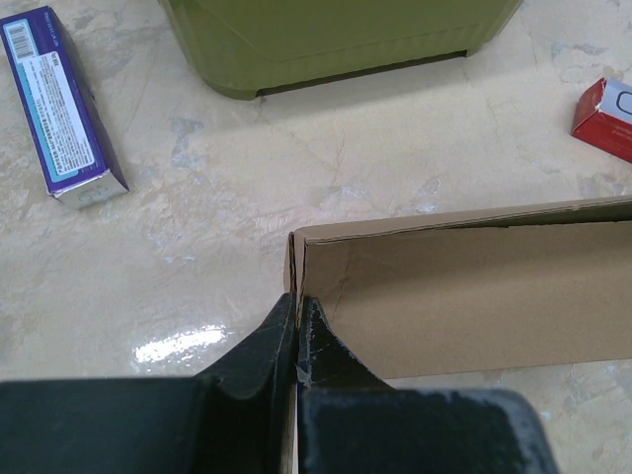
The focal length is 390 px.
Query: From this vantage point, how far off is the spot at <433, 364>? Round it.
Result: approximately 15 cm
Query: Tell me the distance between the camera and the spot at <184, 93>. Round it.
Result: approximately 38 cm
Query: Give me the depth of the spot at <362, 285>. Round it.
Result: approximately 15 cm
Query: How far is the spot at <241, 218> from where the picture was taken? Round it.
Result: approximately 35 cm
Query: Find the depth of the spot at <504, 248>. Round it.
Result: approximately 16 cm
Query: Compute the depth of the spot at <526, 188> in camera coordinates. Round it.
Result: approximately 38 cm
